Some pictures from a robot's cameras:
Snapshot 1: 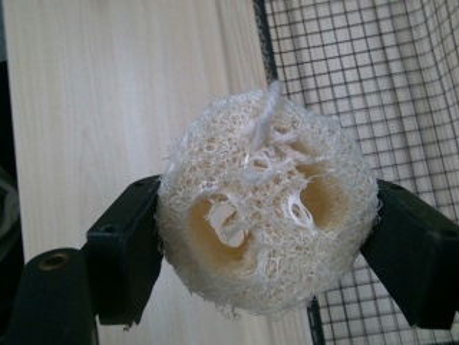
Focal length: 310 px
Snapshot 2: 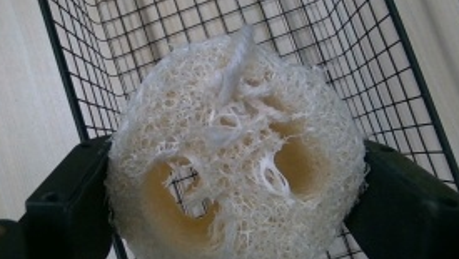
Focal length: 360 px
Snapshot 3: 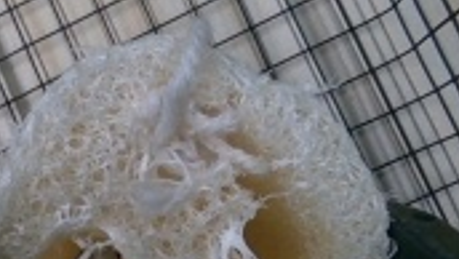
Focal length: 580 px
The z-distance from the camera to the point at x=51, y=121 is 7 cm.
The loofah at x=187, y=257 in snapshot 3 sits 7 cm from the camera.
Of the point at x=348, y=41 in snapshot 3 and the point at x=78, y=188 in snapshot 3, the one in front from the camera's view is the point at x=78, y=188 in snapshot 3.
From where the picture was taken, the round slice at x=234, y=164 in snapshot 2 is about 7 cm away.
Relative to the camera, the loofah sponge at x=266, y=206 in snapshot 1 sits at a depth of 7 cm.
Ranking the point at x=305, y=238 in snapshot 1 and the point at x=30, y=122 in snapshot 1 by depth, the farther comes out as the point at x=30, y=122 in snapshot 1.
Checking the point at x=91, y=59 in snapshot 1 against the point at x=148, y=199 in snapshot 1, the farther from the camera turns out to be the point at x=91, y=59 in snapshot 1.
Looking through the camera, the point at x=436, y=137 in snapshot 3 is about 18 cm away.
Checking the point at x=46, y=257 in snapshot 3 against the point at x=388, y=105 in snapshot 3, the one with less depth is the point at x=46, y=257 in snapshot 3.
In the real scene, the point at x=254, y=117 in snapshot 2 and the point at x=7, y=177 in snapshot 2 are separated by 23 cm, point to point.
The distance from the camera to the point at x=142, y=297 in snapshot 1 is 8 cm.
